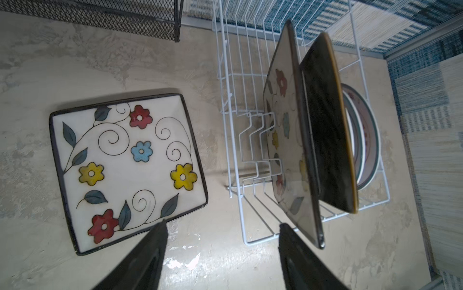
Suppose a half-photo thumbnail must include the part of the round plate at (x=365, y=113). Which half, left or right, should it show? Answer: right
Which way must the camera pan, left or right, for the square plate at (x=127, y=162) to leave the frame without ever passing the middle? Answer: right
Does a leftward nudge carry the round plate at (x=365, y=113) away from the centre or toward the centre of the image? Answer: toward the centre
